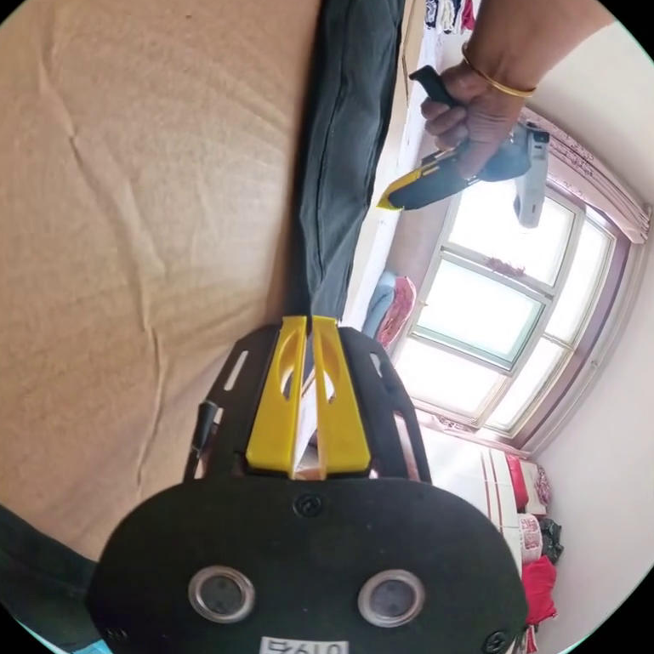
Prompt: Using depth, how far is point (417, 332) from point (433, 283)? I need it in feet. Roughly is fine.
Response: 2ft

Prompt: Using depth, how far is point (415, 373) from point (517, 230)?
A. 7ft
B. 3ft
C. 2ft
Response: A

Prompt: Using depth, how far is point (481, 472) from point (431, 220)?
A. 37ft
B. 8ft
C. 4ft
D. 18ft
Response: B

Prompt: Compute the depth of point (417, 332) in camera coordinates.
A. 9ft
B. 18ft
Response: A

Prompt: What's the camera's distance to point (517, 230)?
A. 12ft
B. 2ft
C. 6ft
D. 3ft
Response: C

